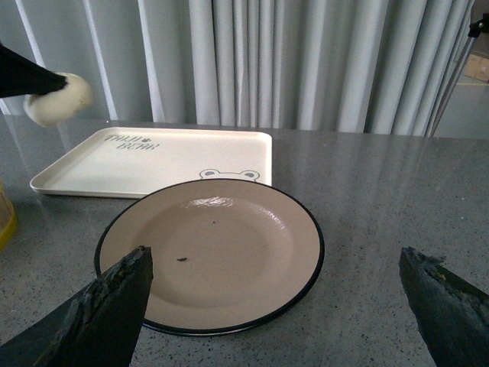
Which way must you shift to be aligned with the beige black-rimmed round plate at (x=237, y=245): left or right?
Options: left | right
left
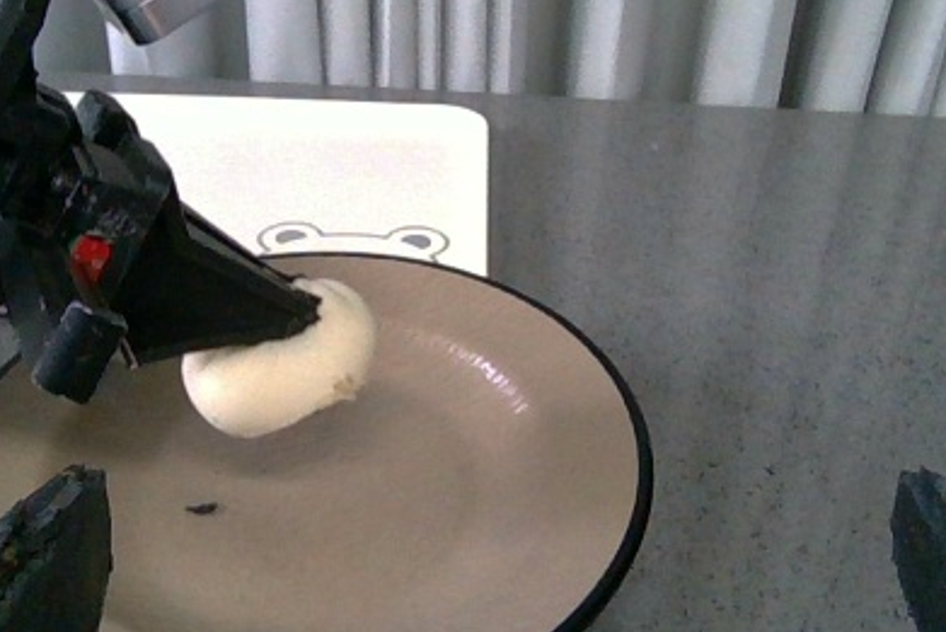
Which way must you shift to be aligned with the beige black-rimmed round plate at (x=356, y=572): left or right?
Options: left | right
left
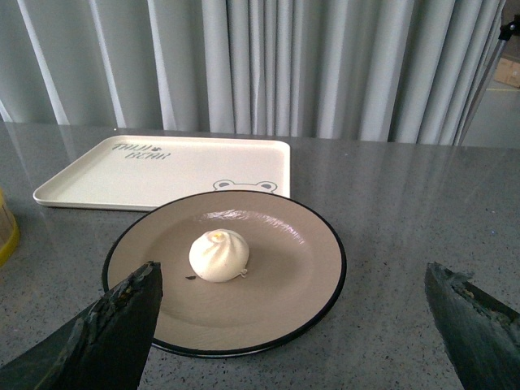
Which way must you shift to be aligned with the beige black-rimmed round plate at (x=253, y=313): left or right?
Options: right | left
left
